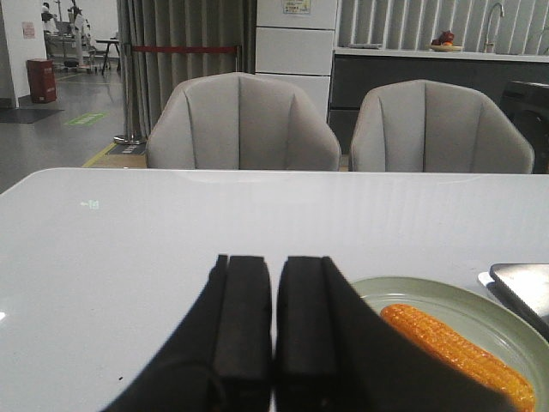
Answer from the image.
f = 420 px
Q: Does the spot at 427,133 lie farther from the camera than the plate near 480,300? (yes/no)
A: yes
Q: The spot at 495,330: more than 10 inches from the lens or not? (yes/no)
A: yes
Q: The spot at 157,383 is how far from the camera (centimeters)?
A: 6.6 centimeters, roughly.
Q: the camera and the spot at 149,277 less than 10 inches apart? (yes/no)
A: no
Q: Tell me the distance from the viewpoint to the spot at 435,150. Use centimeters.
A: Roughly 120.4 centimeters from the viewpoint.
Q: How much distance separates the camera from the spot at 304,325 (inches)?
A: Roughly 3.4 inches.
